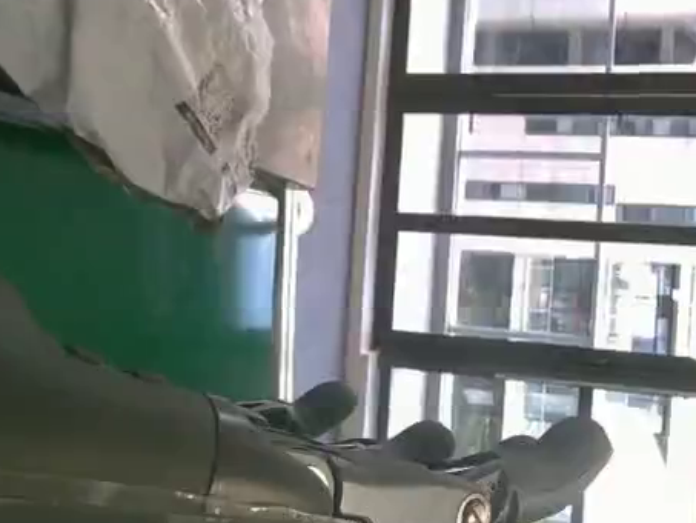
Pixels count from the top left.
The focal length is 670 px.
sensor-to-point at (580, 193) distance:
8.7ft
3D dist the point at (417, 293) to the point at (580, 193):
2.7ft
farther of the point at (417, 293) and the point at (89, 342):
the point at (417, 293)
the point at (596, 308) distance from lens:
8.6ft
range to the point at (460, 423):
9.3ft
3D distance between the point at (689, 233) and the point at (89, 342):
8.1ft
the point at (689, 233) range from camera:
8.2ft
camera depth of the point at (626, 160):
8.5ft
